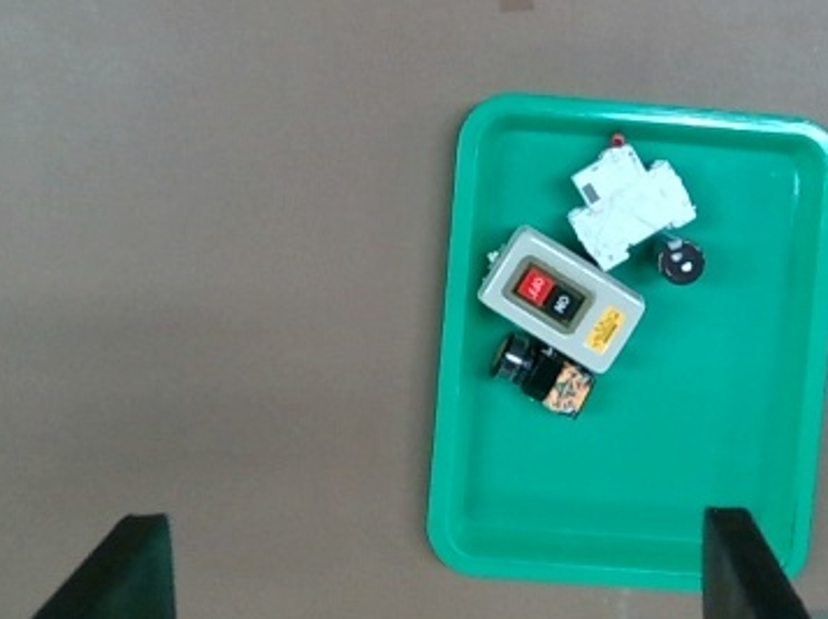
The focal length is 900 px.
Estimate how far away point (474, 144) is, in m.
0.599
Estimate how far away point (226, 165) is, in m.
0.624
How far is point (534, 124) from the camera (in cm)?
61.5
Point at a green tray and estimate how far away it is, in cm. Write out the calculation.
Location: (706, 416)
Opposite edges: (616, 584), (655, 108)
Size in the image = √((655 − 616)² + (584 − 108)²) = 478 px
Real size ≈ 32.8 cm
Distance from the camera = focal length × real size / size in the image = 900 × 32.8 / 478 = 61.8 cm
